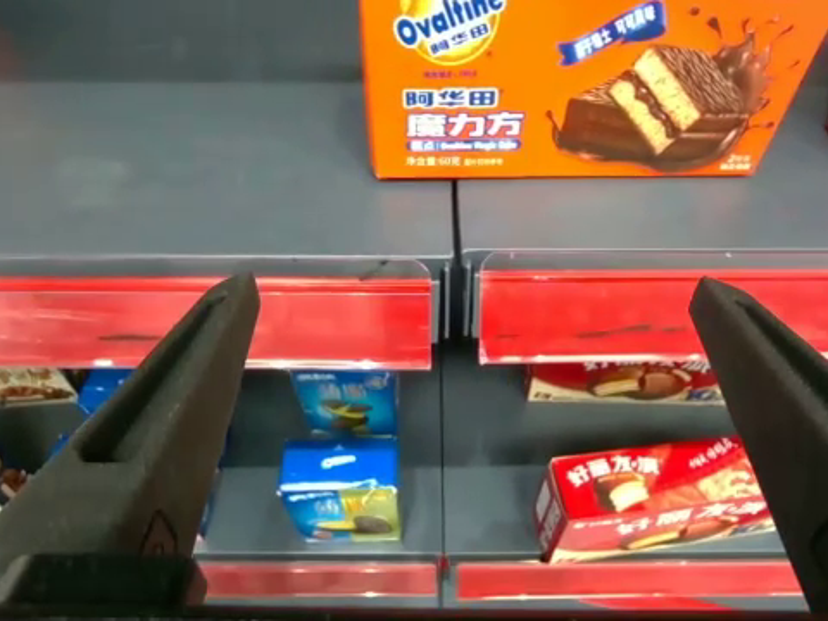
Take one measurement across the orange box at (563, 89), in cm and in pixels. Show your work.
Physical span: about 17.2 cm
Endpoints: (364, 89), (794, 89)
Span in pixels = 794 - 364 = 430 px
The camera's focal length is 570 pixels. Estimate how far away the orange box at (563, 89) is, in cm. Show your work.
Distance = focal length * physical span / span in pixels = 570 * 17.2 / 430 = 22.8 cm
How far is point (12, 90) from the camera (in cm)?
31.2
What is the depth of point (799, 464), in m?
0.087
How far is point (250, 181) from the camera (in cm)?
26.0
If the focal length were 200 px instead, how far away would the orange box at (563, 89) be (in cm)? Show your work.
Distance = focal length * physical span / span in pixels = 200 * 17.2 / 430 = 8.0 cm
